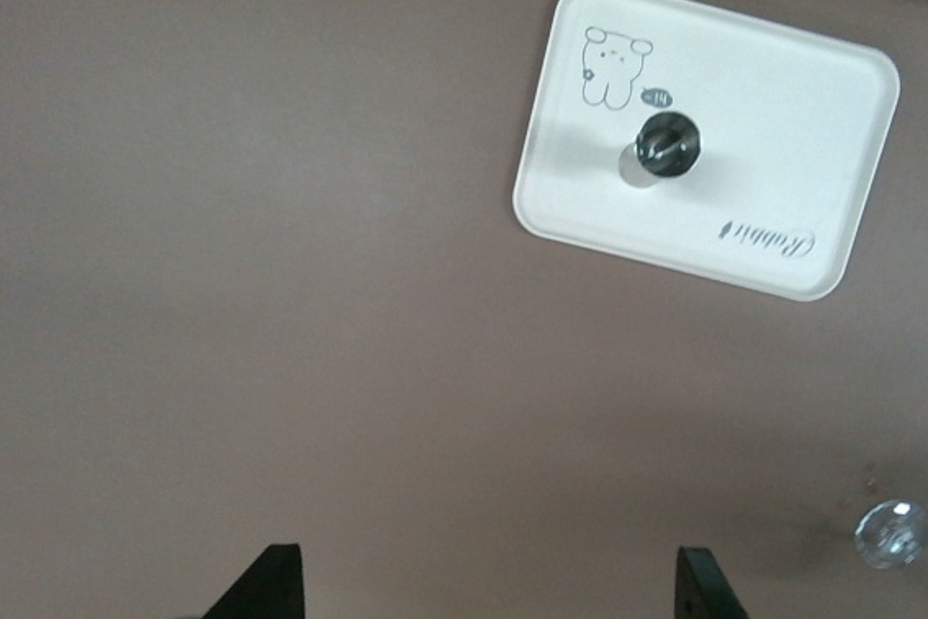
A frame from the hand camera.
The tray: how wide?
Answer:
Around 312 millimetres across.
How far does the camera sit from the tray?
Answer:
Roughly 561 millimetres.
